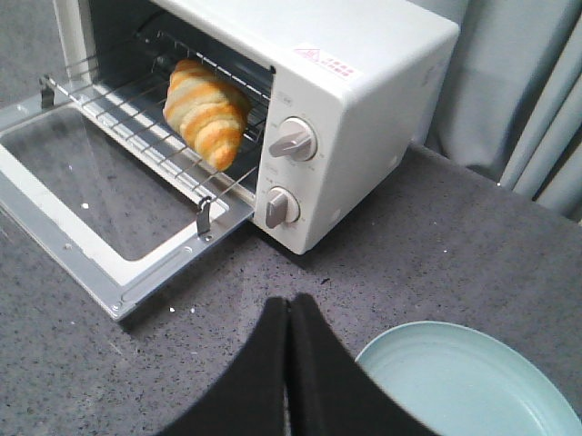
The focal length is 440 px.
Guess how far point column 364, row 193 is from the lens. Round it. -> 0.47 m.
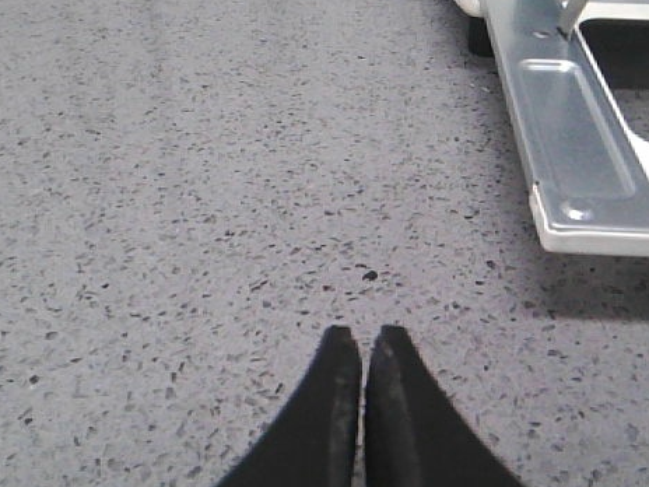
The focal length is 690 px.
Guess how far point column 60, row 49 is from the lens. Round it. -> 0.32 m.
